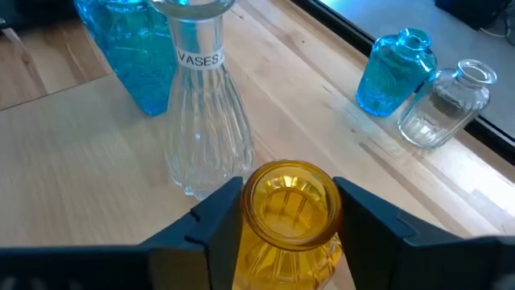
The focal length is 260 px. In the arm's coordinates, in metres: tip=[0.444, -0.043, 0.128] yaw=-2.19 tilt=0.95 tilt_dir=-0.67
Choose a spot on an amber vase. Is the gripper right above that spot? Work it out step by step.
Amber vase: pixel (290, 213)
Where the gripper would land: (287, 190)
Error right in the image ≈ 0.001 m
Error up in the image ≈ -0.010 m
Image right, in the arm's axes = (cos(yaw), sin(yaw)) = (cos(-2.19), sin(-2.19)) = (-0.580, -0.814)
Image up, in the arm's axes = (-sin(yaw), cos(yaw)) = (0.814, -0.580)
Move = error right * image right + error up * image up = 0.001 * (-0.580, -0.814) + (-0.010) * (0.814, -0.580) = (-0.009, 0.005) m
Goal = tip + move = (0.444, -0.043) + (-0.009, 0.005) = (0.435, -0.038) m
Distance to move = sqrt((-0.009)^2 + 0.005^2) = 0.010 m
Lined up (within 0.02 m)? 0.010 < 0.02, so yes
